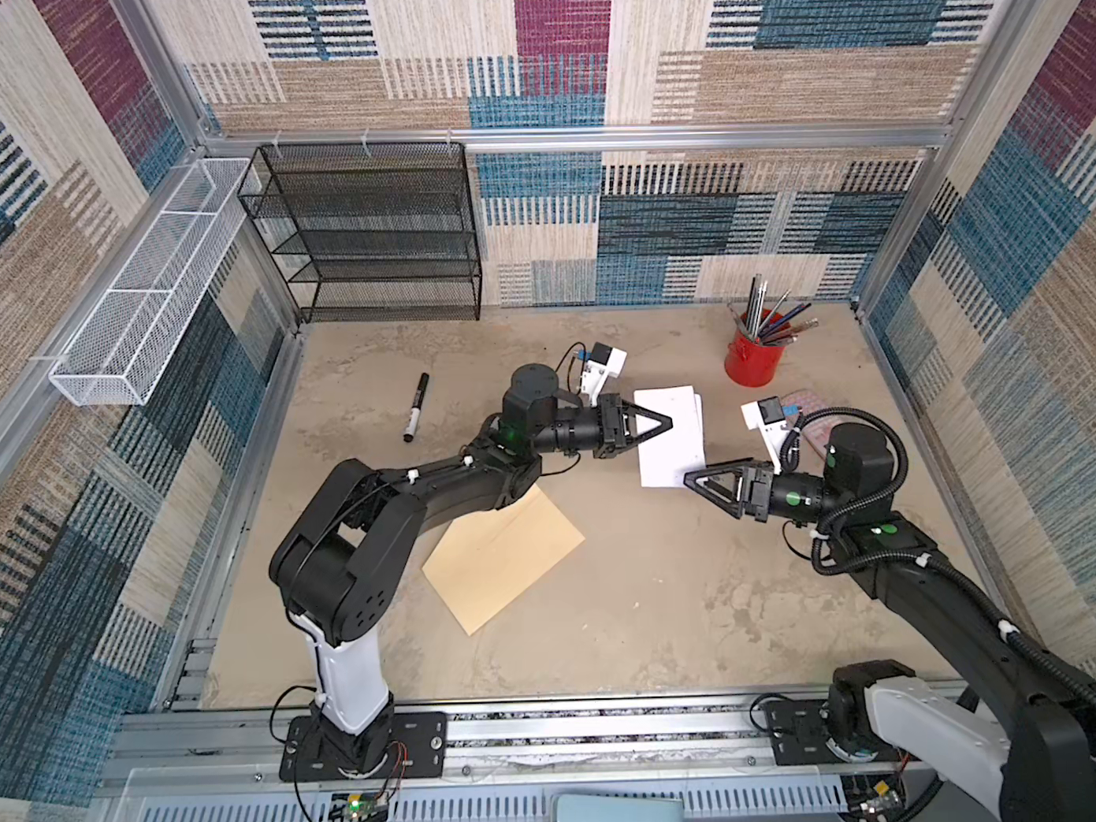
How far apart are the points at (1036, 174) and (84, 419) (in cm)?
126.5
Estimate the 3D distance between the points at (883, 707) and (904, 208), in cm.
83.2
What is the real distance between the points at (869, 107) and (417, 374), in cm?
88.5
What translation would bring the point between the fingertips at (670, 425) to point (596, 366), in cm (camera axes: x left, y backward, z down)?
9.7, -0.6, -7.7
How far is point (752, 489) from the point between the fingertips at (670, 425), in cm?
14.0
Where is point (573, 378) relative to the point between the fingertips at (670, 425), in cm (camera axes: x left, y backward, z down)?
12.8, -2.7, -6.1
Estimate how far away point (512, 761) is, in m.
0.741
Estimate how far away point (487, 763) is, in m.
0.740
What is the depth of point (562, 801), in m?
0.664
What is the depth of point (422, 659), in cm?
82.0
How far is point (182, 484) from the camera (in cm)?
89.9
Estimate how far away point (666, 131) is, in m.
0.979
